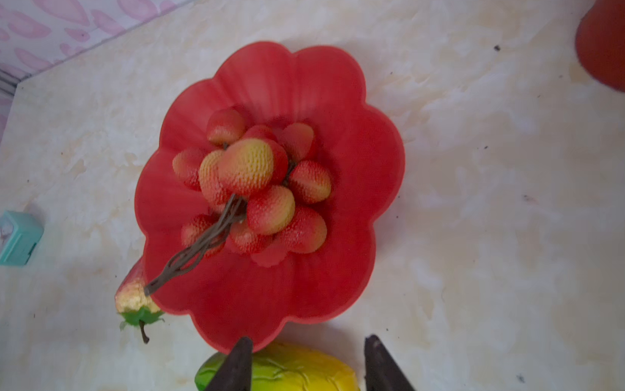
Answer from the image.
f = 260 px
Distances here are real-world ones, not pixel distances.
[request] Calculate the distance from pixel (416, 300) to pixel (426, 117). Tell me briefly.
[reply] About 146 mm apart.
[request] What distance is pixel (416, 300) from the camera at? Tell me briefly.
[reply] The depth is 198 mm.
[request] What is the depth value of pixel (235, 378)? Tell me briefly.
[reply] Its depth is about 71 mm.
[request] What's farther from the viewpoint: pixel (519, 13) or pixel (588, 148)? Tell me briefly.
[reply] Pixel (519, 13) is the more distant one.
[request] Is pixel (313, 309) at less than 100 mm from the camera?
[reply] No.
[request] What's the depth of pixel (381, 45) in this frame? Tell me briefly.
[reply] Roughly 265 mm.
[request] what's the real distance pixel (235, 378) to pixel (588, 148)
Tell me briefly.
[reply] 262 mm
